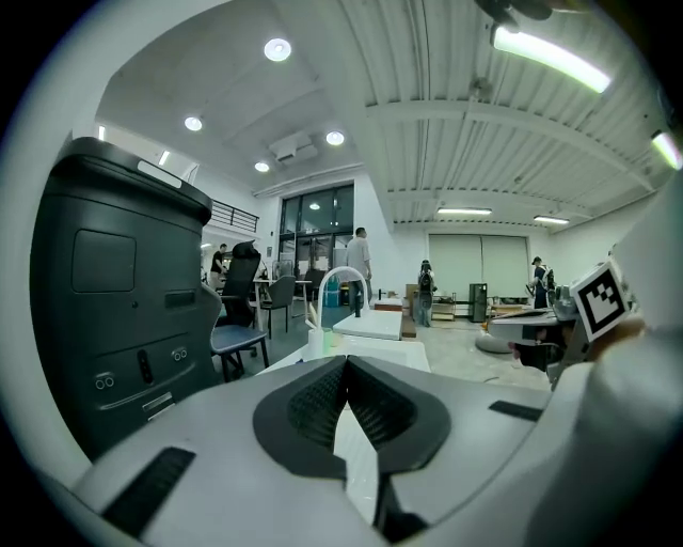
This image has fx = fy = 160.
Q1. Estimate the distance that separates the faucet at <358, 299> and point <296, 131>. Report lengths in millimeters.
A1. Best guess: 5275 mm.

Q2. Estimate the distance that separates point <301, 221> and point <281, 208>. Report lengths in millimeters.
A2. Best guess: 1253 mm.

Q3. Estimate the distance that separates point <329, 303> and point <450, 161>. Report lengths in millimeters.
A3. Best guess: 4072 mm.

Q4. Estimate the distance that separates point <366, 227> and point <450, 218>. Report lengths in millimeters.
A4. Best guess: 2450 mm.

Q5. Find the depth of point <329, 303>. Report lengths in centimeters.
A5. The depth is 438 cm.

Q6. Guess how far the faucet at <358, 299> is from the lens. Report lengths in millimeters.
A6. About 1281 mm from the camera.

